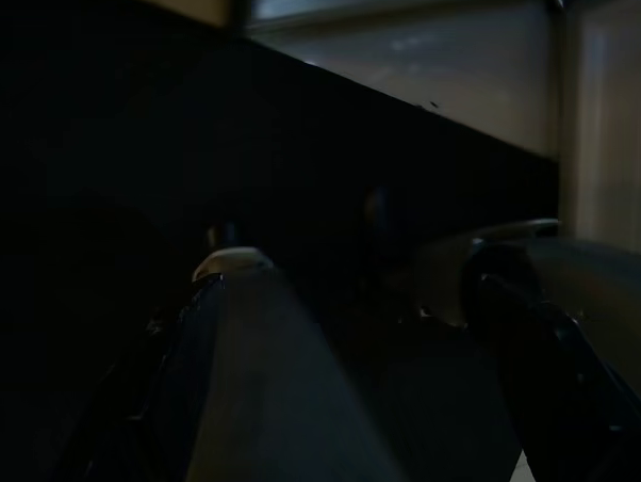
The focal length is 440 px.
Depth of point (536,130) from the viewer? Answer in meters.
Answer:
0.753 m
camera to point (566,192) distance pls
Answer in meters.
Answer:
0.746 m
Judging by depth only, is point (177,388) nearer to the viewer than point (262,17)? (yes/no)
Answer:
Yes
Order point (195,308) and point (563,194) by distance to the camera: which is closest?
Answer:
Point (195,308)
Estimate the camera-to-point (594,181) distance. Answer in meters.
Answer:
0.690 m
